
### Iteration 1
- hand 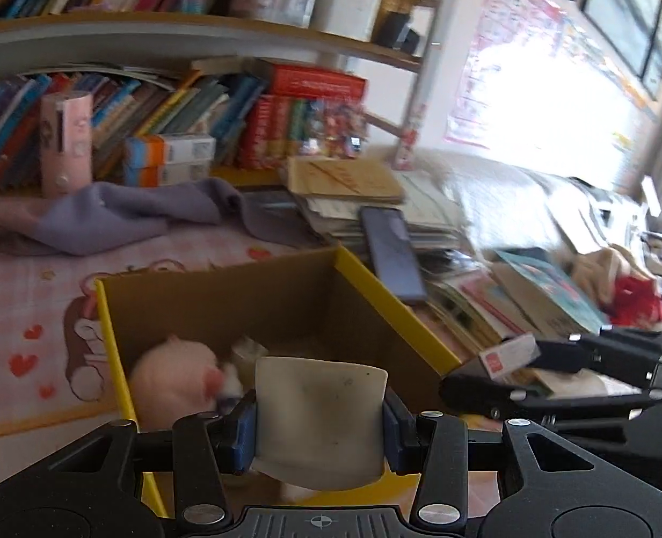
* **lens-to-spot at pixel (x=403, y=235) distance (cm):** 59
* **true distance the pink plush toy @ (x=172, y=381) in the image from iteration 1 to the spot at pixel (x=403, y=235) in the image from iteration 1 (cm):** 41
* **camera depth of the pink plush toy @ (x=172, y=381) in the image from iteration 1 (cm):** 26

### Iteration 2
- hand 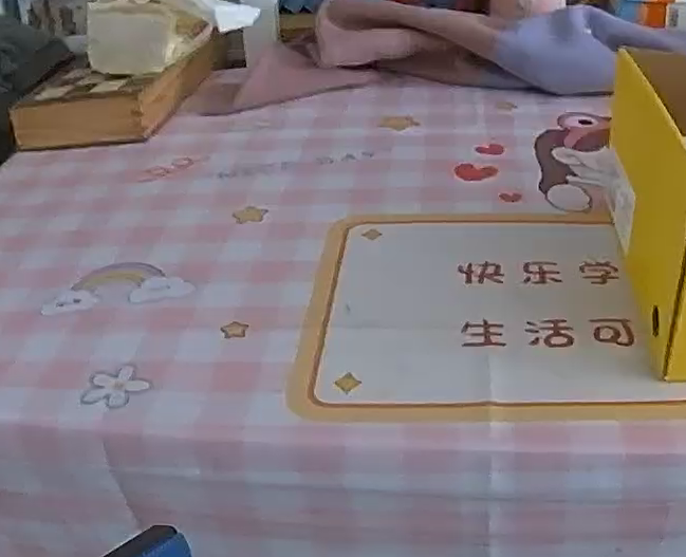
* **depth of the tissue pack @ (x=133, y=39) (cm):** 72
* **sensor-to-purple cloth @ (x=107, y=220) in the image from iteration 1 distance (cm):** 48
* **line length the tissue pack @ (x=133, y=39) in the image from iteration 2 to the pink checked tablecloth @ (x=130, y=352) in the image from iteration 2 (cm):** 39
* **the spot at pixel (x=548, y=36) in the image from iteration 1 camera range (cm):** 121
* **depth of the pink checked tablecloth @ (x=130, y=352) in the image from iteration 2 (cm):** 44
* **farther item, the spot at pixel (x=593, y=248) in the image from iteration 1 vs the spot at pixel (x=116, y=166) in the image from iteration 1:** spot at pixel (x=593, y=248) in the image from iteration 1
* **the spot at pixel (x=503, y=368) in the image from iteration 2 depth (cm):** 41
